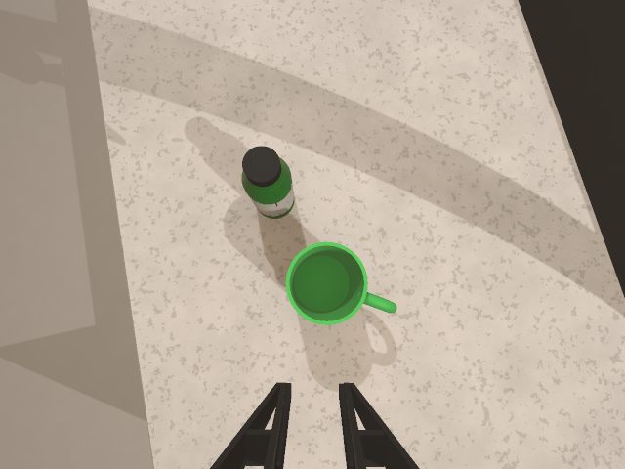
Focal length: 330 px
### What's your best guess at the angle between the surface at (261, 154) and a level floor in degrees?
0 deg

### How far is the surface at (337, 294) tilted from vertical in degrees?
90 deg

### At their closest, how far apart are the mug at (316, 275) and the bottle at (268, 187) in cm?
5.1 centimetres

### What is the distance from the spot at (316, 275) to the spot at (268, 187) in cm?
12.3 centimetres

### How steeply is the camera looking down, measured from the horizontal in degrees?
81 deg

